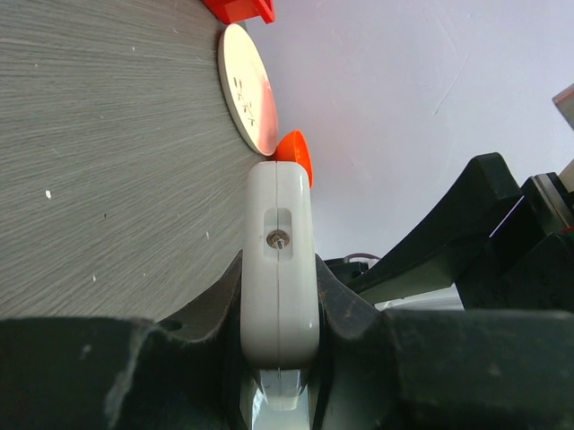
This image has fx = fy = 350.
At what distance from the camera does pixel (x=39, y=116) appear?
21.7 centimeters
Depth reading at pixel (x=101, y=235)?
24.8 centimeters
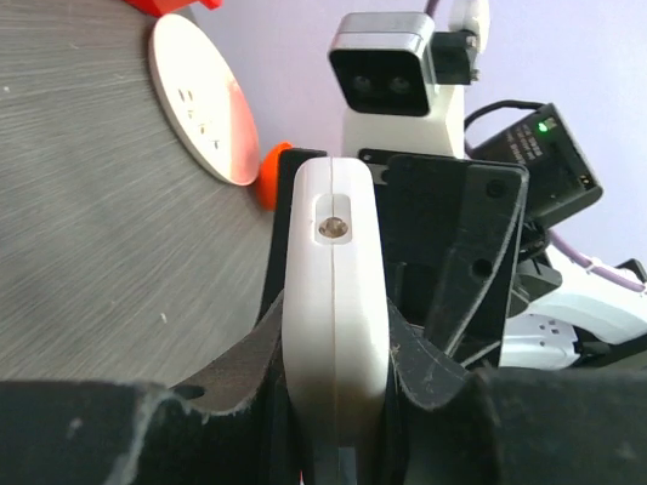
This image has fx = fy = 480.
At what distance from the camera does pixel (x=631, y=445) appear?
3.0 centimeters
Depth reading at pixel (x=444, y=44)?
19.6 centimeters
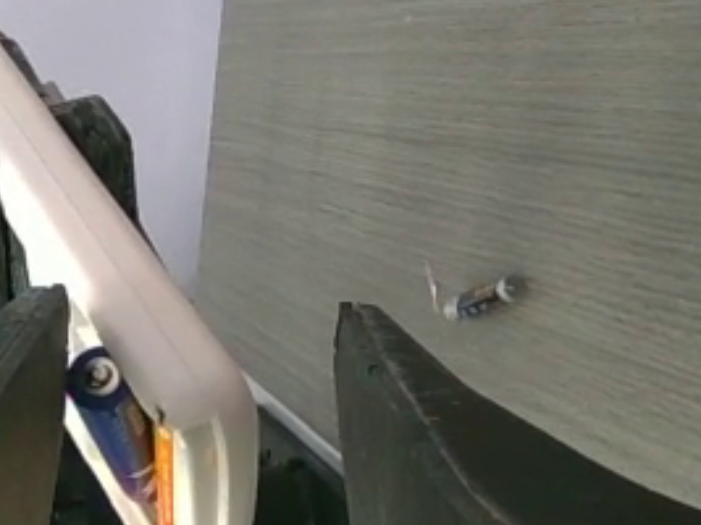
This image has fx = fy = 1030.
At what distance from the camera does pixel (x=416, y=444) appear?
9.4 centimeters
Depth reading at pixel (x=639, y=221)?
34.1 centimeters
